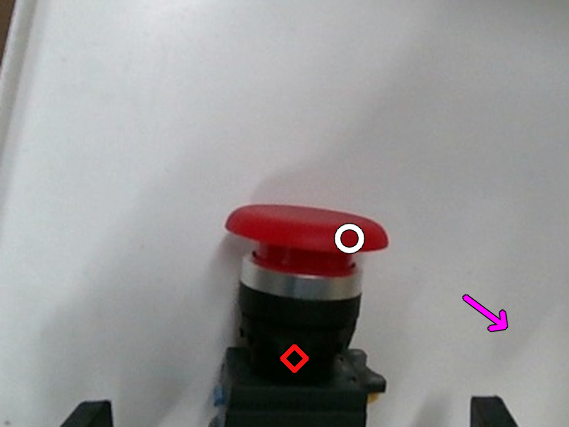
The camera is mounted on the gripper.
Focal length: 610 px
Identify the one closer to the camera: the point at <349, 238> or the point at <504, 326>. The point at <349, 238>
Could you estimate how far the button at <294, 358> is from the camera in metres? Around 0.138m
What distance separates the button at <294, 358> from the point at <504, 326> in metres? Around 0.072m
